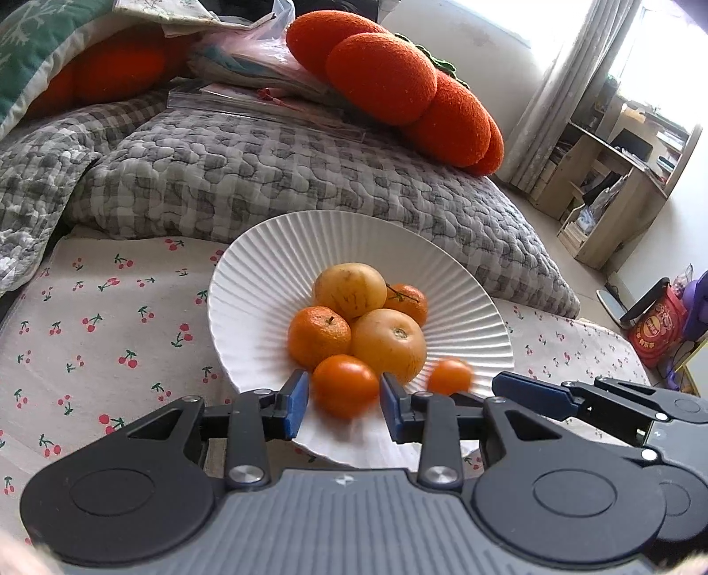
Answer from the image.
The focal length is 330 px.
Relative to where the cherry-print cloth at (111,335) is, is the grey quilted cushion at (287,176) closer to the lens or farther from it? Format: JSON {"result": "farther"}
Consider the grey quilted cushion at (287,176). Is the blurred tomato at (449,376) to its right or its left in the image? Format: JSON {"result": "right"}
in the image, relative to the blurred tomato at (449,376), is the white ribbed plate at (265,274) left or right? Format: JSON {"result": "left"}
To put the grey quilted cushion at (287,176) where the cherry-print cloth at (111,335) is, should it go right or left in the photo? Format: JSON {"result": "left"}
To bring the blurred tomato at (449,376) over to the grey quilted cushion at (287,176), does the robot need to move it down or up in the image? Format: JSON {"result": "up"}
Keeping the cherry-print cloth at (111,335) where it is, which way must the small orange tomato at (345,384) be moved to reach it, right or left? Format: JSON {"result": "left"}
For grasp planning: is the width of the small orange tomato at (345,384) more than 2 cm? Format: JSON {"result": true}
